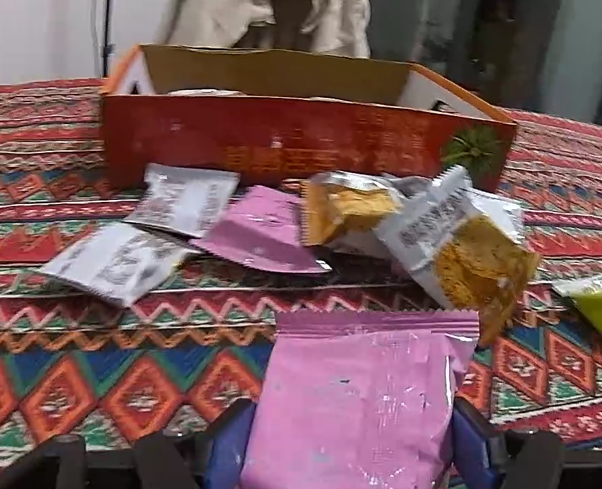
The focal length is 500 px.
<question>The spot at (x=29, y=441) nearer to the lens than the spot at (x=303, y=33)?</question>
<answer>Yep</answer>
<question>The spot at (x=169, y=21) vs the spot at (x=21, y=282), which is nearer the lens?</question>
<answer>The spot at (x=21, y=282)</answer>
<question>The spot at (x=458, y=222) vs the spot at (x=338, y=429), which is nearer the lens?</question>
<answer>The spot at (x=338, y=429)</answer>
